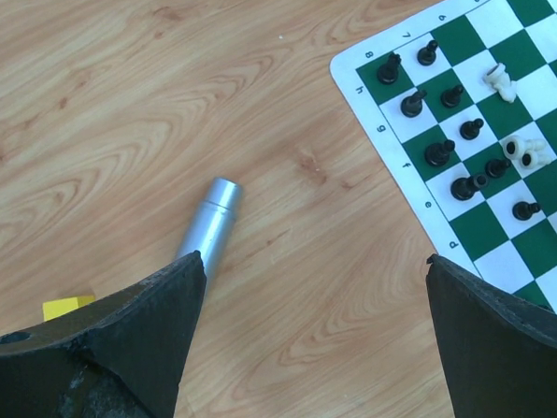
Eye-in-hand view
(1) How much distance separates the camera from point [235, 149], in centimeters?
Solution: about 33.3 cm
(2) distance point [381, 343] and point [7, 250]
(in centimeters)
Solution: about 29.9 cm
(3) How far from the camera would you say point [7, 250] is, in centimeters?
Solution: about 33.2 cm
(4) Let me know the depth of point [289, 58]. (in centimeters)
Solution: about 34.3 cm
(5) the depth at point [381, 343], in centimeters?
Solution: about 30.3 cm
(6) Point [289, 58] is how far from point [20, 132], in centimeters?
Solution: about 22.6 cm
(7) Checking: how far is point [20, 132] from my camera right now, in centimeters?
Solution: about 34.6 cm
